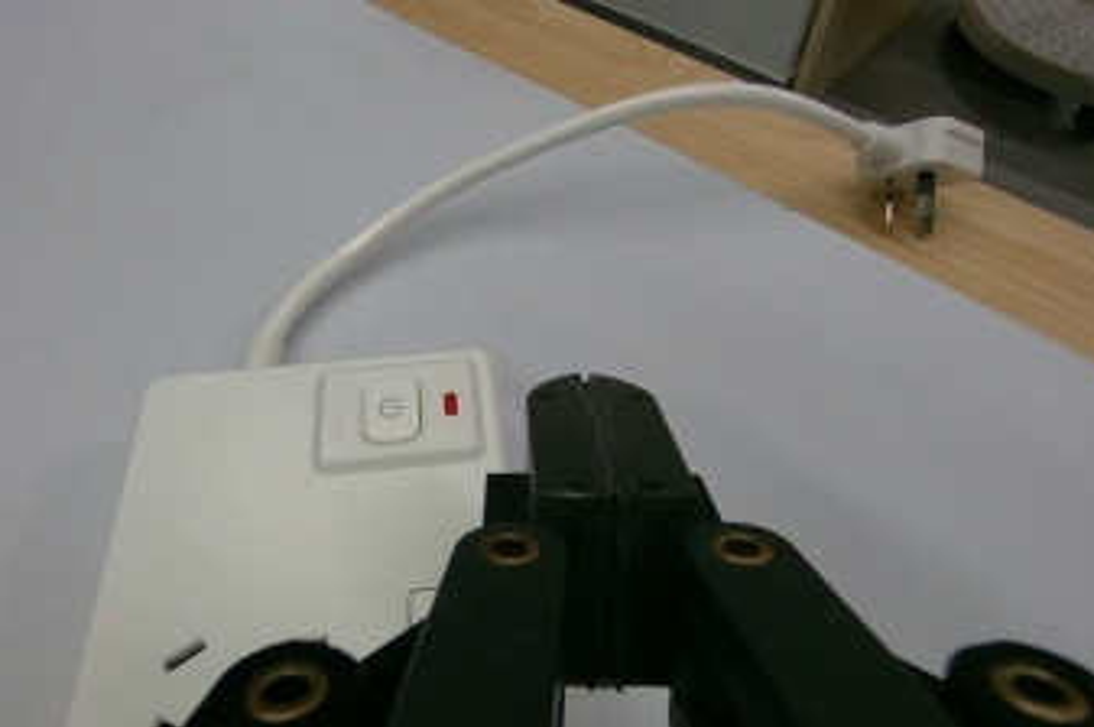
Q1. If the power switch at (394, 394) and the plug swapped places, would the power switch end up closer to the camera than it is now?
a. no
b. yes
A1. a.

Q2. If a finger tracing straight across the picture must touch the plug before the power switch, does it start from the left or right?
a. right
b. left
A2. a.

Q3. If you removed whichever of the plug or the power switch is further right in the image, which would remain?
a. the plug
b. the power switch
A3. b.

